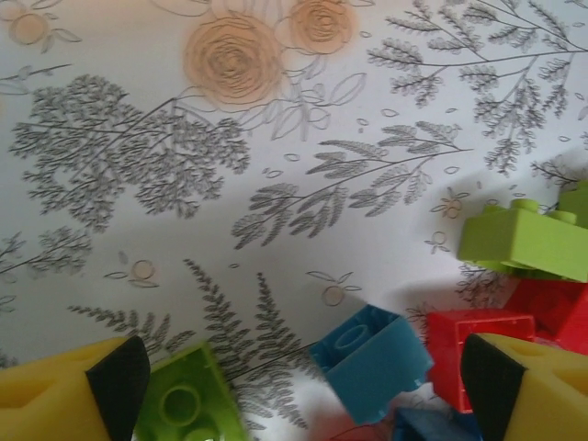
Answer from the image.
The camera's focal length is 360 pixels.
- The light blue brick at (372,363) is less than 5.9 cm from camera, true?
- no
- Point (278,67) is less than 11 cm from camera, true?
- no
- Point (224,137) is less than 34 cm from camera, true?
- yes
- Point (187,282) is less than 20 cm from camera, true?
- yes
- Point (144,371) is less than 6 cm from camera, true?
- no
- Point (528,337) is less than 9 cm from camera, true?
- no
